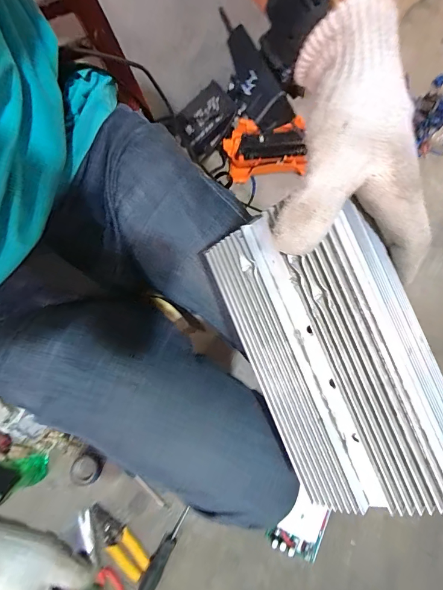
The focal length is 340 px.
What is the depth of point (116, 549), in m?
0.651
